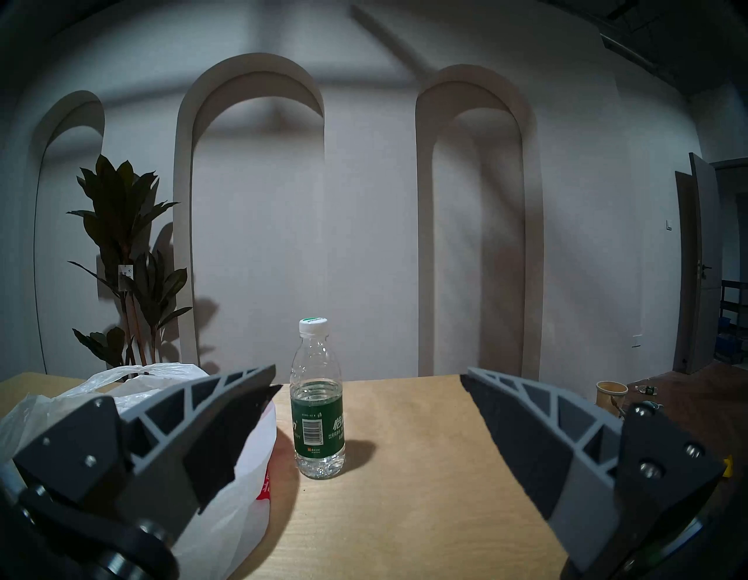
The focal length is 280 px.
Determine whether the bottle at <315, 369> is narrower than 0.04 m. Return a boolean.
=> False
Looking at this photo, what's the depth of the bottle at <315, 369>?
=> Close to 314 mm.
